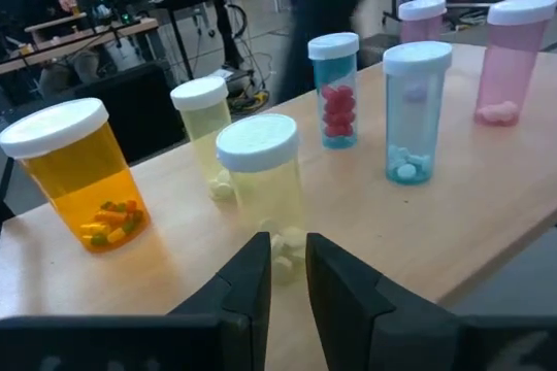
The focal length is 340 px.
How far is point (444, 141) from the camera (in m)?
0.189
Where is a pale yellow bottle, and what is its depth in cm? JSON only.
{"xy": [199, 96], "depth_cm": 15.1}
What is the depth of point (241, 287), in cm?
6.9
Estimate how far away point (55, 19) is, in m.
2.462
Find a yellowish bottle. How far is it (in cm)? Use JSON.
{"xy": [62, 143], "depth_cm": 13.7}
